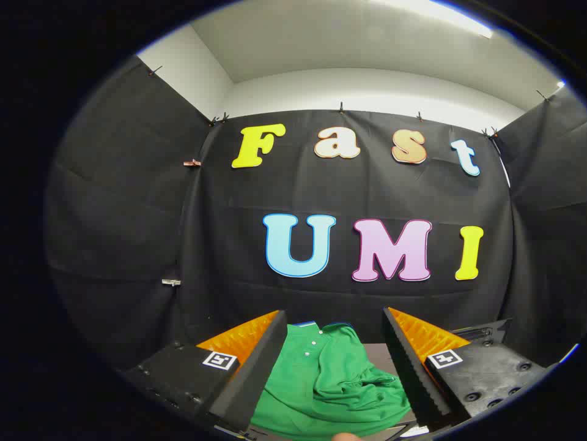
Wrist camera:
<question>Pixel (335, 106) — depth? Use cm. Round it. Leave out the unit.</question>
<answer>103</answer>
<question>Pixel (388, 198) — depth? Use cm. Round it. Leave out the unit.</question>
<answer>86</answer>
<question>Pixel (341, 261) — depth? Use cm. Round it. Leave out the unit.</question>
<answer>85</answer>
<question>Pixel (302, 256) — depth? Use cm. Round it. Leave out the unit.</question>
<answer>89</answer>
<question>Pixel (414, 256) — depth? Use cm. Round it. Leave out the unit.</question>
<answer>77</answer>
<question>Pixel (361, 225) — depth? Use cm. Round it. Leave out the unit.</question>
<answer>87</answer>
